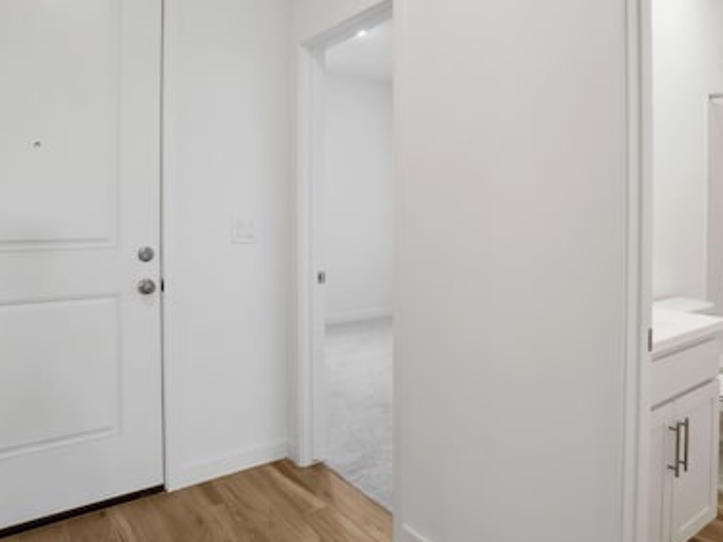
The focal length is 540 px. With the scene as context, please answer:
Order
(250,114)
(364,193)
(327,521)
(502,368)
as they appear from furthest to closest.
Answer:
(364,193)
(250,114)
(327,521)
(502,368)

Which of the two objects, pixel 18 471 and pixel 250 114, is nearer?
pixel 18 471

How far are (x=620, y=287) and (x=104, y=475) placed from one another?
7.25 feet

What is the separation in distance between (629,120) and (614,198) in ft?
0.62

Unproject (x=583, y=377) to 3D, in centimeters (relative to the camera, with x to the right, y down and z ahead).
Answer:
(58, 28, 133)

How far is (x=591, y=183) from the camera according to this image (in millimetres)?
1297

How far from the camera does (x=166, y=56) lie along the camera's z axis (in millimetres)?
2459

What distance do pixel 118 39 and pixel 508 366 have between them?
6.70 ft

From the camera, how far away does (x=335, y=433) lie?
3.11m

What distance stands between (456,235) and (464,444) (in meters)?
0.68

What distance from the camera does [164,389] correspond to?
2.52 m

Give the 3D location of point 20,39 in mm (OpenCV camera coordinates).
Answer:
(-1240, -859, 2203)

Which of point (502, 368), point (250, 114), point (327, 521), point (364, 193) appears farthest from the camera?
point (364, 193)

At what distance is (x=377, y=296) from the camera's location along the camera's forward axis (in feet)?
21.7

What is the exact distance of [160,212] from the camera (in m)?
2.48

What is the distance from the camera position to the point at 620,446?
4.08 ft

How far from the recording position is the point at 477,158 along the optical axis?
163cm

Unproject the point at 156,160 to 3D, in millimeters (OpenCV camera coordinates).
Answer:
(-857, -475, 2467)

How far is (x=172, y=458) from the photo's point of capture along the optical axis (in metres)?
2.54

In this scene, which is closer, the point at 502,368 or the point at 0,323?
the point at 502,368

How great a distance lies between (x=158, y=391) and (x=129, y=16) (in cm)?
158

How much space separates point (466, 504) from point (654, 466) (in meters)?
0.60

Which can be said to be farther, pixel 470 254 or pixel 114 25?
pixel 114 25
